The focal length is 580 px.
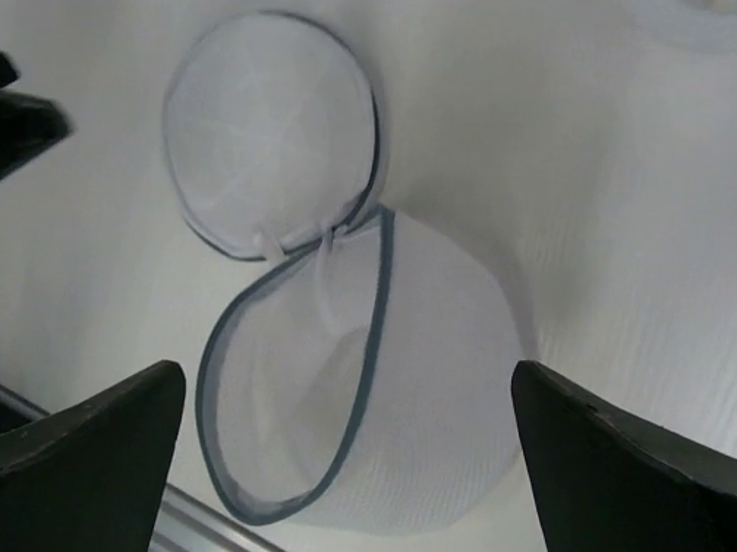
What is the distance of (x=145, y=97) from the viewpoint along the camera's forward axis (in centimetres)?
43.9

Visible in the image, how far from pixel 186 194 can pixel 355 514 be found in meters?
0.257

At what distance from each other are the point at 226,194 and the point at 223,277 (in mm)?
60

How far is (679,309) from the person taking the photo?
11.55 inches

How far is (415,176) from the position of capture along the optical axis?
35.0cm

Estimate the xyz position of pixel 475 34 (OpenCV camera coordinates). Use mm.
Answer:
(61, -138, 330)

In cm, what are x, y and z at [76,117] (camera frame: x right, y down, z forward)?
(-24.2, -13.1, 47.3)

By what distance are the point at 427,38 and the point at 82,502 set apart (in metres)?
0.318

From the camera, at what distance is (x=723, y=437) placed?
28.8 cm

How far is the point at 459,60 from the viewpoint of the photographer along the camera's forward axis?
0.335 m

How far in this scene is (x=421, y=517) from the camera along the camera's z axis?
14.00 inches

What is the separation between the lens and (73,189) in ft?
1.575

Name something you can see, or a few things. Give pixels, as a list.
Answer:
- bag (361, 374)

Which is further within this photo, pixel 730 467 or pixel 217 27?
pixel 217 27

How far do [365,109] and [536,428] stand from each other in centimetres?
27.1

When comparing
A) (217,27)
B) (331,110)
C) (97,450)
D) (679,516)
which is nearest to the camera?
(679,516)

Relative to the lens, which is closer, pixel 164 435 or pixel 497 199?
pixel 164 435

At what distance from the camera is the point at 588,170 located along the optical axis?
0.308 m
